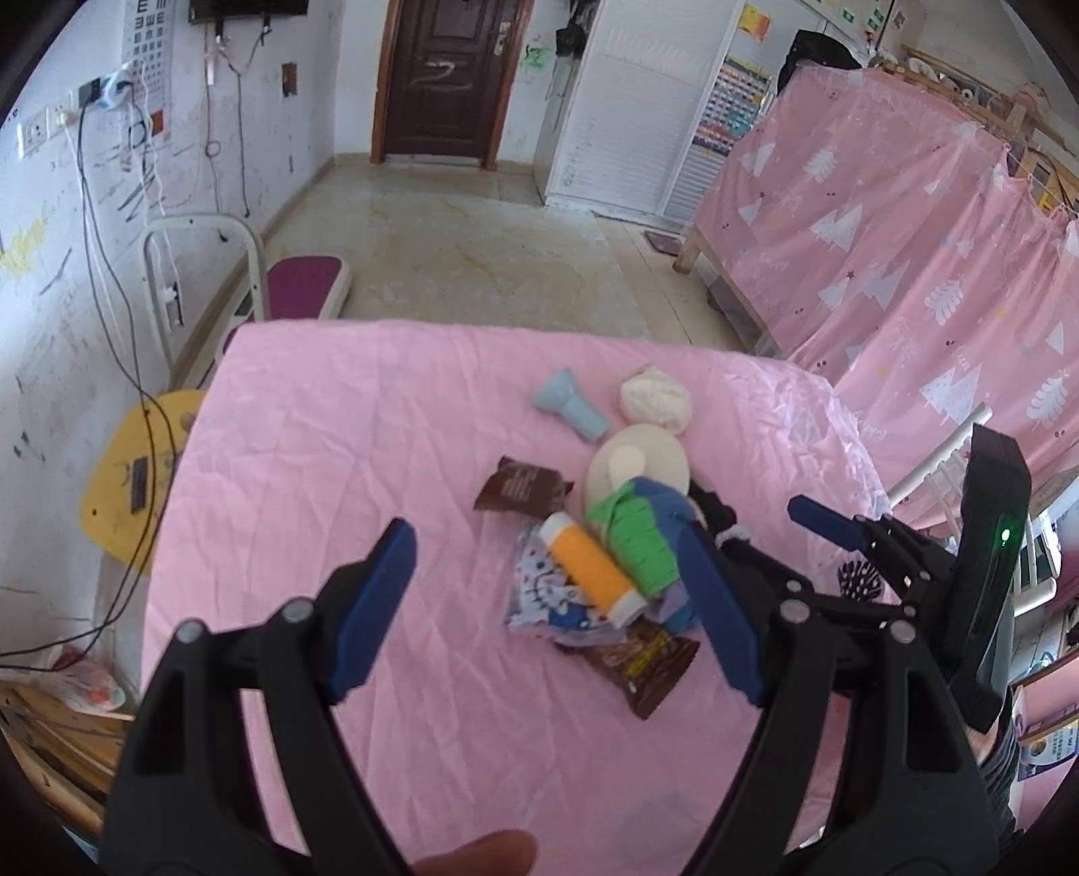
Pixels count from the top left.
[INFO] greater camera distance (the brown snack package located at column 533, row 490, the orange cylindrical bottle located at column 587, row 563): The brown snack package.
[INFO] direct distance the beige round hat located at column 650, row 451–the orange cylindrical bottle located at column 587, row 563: 0.093 metres.
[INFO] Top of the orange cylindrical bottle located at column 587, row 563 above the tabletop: 0.054 metres.
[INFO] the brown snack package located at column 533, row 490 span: 0.042 metres.
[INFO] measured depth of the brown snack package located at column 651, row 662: 0.170 metres.
